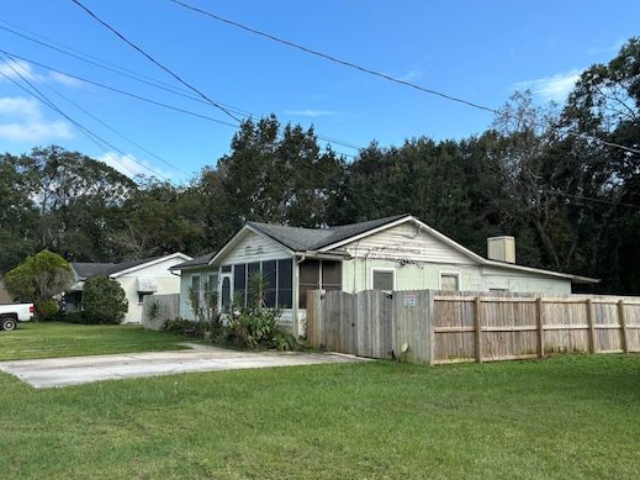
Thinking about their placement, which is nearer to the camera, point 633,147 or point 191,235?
point 633,147

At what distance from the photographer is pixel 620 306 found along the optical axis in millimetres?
15309

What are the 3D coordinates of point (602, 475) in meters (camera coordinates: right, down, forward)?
(2.25, 1.88, 4.58)

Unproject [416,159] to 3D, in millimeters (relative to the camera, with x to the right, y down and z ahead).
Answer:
(6002, -5014, 35850)

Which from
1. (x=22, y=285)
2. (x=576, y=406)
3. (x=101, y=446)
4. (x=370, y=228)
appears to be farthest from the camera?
(x=22, y=285)

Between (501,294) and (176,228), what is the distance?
115ft

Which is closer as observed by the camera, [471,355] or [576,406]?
[576,406]

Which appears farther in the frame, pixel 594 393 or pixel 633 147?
pixel 633 147

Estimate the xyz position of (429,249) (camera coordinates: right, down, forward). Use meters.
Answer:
(3.58, 0.32, 18.69)

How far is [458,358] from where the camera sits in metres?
12.1

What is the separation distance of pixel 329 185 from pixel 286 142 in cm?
457

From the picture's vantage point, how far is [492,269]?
20.1 m

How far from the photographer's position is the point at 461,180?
34815 millimetres

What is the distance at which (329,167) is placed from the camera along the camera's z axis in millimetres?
42357

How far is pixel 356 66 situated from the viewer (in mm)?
13047

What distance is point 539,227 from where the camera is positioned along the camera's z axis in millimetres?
32706

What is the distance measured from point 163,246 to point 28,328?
2193cm

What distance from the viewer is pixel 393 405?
7530mm

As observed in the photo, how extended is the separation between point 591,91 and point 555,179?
15.3 feet

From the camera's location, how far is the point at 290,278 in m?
16.4

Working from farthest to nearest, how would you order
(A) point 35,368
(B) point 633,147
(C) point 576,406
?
(B) point 633,147 > (A) point 35,368 > (C) point 576,406

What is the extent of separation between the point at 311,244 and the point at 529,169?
67.9 feet

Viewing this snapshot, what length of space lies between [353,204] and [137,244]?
20.6 metres
